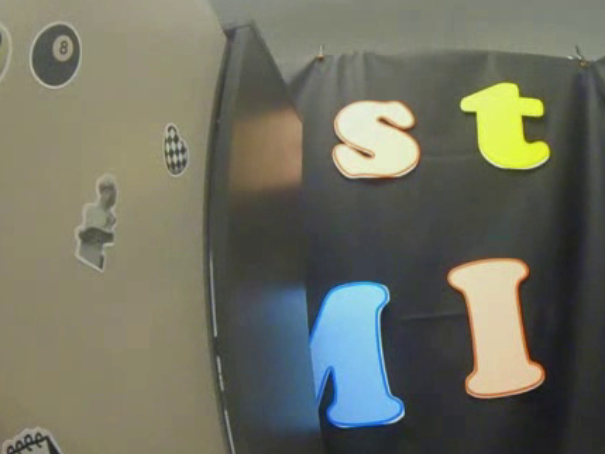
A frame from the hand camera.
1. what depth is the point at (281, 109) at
Close to 606 millimeters.
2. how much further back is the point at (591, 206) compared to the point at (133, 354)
Around 521 millimeters, I think.
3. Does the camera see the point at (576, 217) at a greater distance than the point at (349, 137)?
no
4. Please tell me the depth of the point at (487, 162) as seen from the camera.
Maybe 867 millimeters.
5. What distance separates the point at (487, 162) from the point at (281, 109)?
Roughly 480 millimeters in a straight line.
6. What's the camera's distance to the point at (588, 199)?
Close to 785 millimeters.
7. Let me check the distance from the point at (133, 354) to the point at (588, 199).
About 875 millimeters apart.
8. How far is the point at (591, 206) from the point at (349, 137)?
It's about 522 millimeters.
